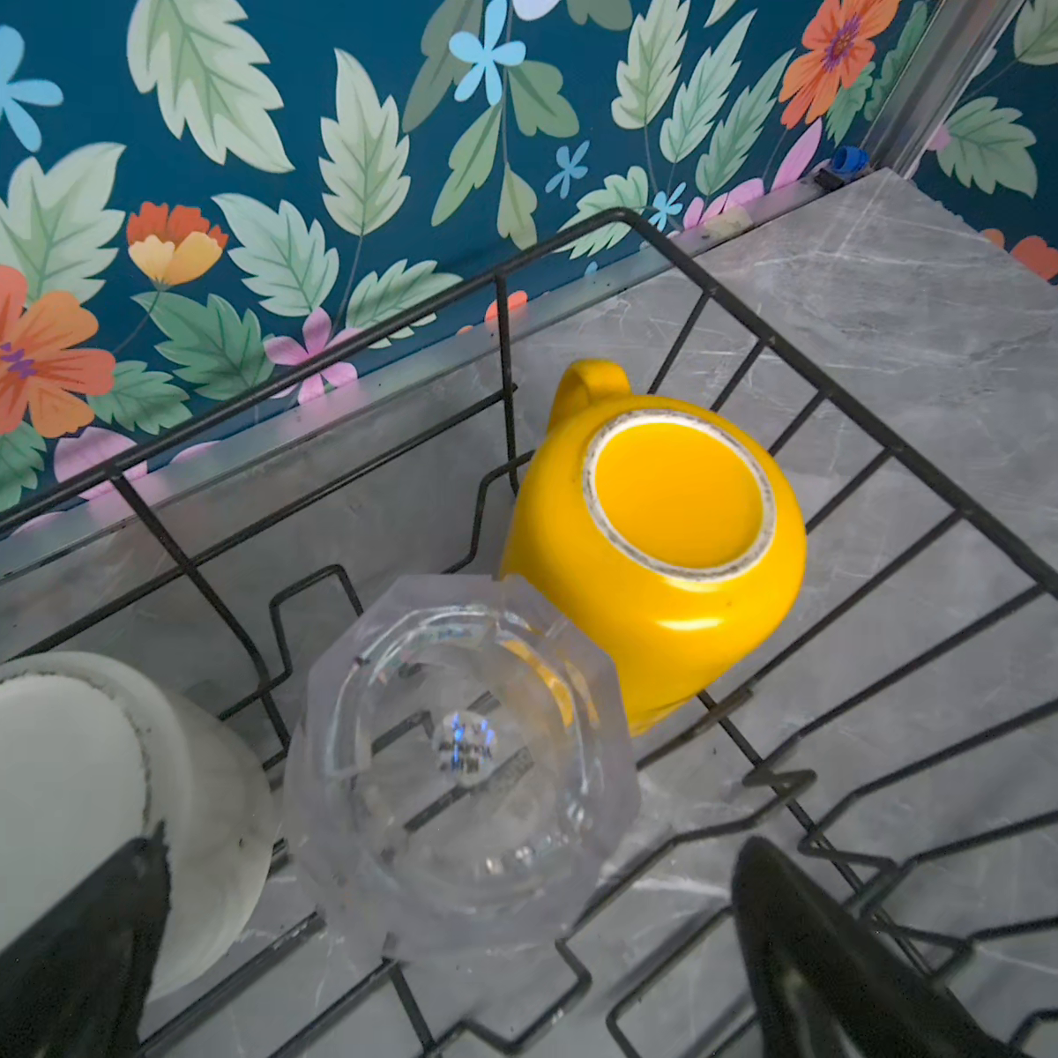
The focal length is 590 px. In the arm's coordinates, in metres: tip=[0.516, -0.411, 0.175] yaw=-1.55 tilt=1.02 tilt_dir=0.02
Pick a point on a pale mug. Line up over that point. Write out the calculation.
Pale mug: at (4, 825)
Spot straight below the gripper: (445, 906)
Gap right in the picture ≈ -0.102 m
Gap up in the picture ≈ 0.014 m
Picture right, in the arm's axes = (cos(yaw), sin(yaw)) = (cos(-1.55), sin(-1.55)) = (0.021, -1.000)
Picture up, in the arm's axes = (-sin(yaw), cos(yaw)) = (1.000, 0.021)
Move = gap right × picture right + gap up × picture up = -0.102 × (0.021, -1.000) + 0.014 × (1.000, 0.021) = (0.012, 0.102) m
Goal = tip + move = (0.516, -0.411) + (0.012, 0.102) = (0.528, -0.309) m
Length of the move = √(0.012² + 0.102²) = 0.103 m
Lined up to begin with (within 0.02 m)? 0.103 ≥ 0.02, so no
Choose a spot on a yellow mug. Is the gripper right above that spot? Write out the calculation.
Yellow mug: at (674, 540)
Spot straight below the gripper: (445, 906)
Gap right in the picture ≈ 0.060 m
Gap up in the picture ≈ 0.072 m
Picture right, in the arm's axes = (cos(yaw), sin(yaw)) = (cos(-1.55), sin(-1.55)) = (0.021, -1.000)
Picture up, in the arm's axes = (-sin(yaw), cos(yaw)) = (1.000, 0.021)
Move = gap right × picture right + gap up × picture up = 0.060 × (0.021, -1.000) + 0.072 × (1.000, 0.021) = (0.073, -0.058) m
Goal = tip + move = (0.516, -0.411) + (0.073, -0.058) = (0.589, -0.469) m
Length of the move = √(0.073² + (-0.058)²) = 0.093 m
Lined up (within 0.02 m)? 0.093 ≥ 0.02, so no
